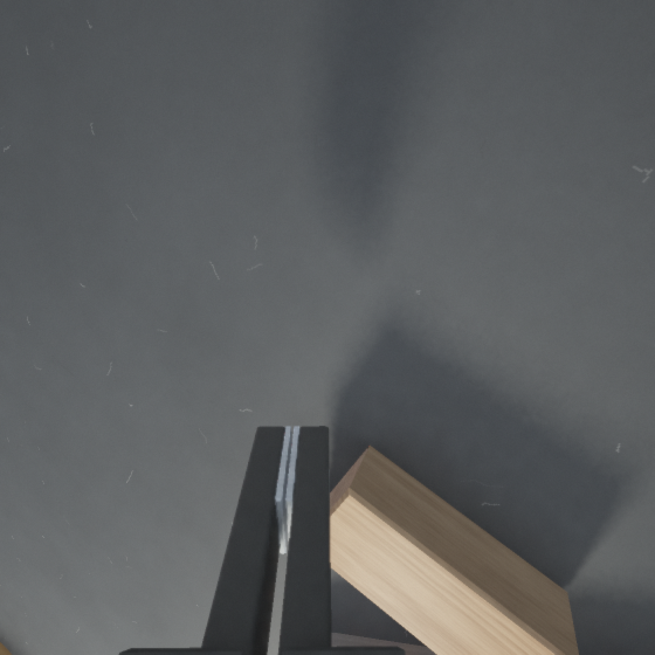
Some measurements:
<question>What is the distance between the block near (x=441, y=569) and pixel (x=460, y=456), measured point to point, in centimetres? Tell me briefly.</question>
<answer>Between the block near (x=441, y=569) and pixel (x=460, y=456), the distance is 3.4 centimetres.</answer>
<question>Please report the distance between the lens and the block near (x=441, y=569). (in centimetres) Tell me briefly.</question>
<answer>The block near (x=441, y=569) is at a depth of 11.3 centimetres.</answer>
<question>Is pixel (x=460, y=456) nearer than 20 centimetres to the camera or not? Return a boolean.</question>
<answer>true</answer>
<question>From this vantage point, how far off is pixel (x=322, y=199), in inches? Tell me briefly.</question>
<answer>From the viewpoint of this photo, pixel (x=322, y=199) is 4.6 inches away.</answer>
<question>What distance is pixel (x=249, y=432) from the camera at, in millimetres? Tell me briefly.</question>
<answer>From the lens, pixel (x=249, y=432) is about 163 millimetres away.</answer>
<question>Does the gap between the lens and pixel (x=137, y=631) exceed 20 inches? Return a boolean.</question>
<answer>false</answer>
